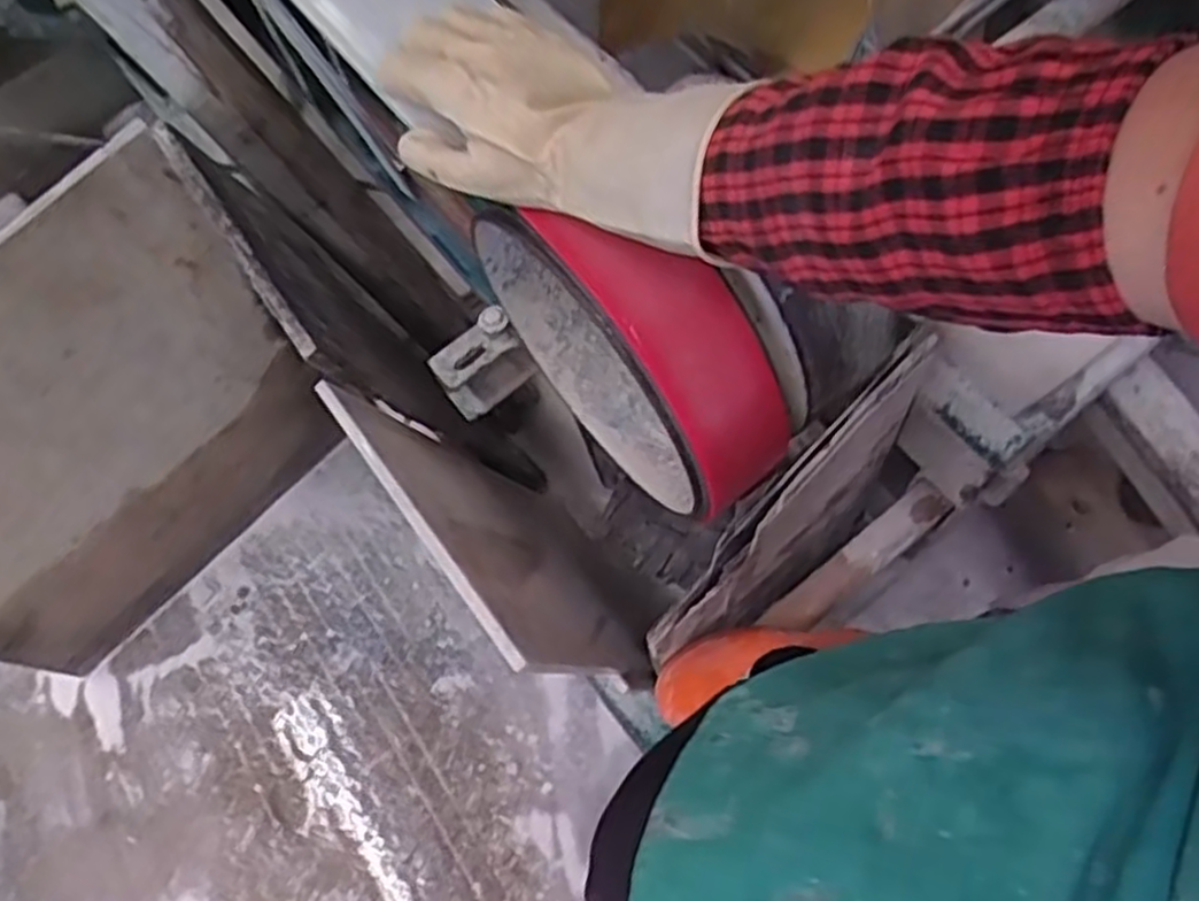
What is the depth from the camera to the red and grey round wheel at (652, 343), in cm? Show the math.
Edges: (490, 206), (719, 515)
True size parallel to the image plane ≈ 28.3 cm
Size in the image = √((719 - 490)² + (515 - 206)²) = 385 px
Focal length ≈ 870 px
Depth = focal length · true size / size in the image = 870 · 28.3 / 385 = 64.0 cm
